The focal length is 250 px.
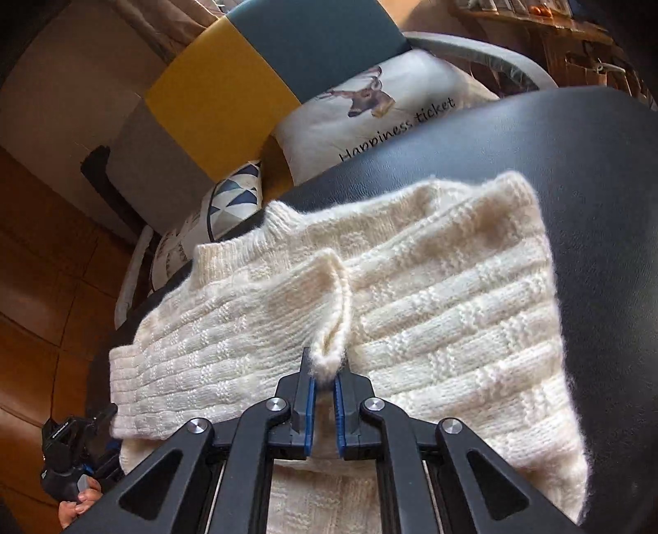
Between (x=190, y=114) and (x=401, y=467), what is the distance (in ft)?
2.816

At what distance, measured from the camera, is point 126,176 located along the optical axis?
68.7 centimetres

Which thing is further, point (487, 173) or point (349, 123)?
point (349, 123)

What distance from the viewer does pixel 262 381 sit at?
149mm

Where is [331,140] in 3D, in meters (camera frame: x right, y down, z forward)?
(0.006, -0.263, 0.480)

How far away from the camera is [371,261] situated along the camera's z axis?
0.149m

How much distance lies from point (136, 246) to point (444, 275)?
1.050m

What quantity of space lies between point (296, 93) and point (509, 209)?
2.229 ft

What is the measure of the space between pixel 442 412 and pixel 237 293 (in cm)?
17.8

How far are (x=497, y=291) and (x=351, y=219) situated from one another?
0.354 feet

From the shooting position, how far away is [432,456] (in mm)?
59

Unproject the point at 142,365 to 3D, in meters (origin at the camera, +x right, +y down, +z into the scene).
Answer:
(-0.220, 0.111, 0.223)

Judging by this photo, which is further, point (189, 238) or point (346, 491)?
point (189, 238)

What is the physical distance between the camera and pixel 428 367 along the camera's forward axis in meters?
0.108

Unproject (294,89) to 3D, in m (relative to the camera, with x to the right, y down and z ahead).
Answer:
(-0.091, -0.494, 0.573)

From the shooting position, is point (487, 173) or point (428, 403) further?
point (487, 173)

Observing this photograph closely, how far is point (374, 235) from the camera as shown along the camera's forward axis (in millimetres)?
163

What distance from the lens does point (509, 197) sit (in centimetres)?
10.6

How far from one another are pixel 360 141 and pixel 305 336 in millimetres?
440

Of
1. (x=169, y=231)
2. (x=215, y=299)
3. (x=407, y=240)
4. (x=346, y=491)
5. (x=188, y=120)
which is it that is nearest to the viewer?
(x=346, y=491)

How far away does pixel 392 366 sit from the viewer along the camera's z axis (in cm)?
11.6

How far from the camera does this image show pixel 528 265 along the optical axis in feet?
0.313

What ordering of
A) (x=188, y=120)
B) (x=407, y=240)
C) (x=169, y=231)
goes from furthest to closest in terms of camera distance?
(x=169, y=231), (x=188, y=120), (x=407, y=240)
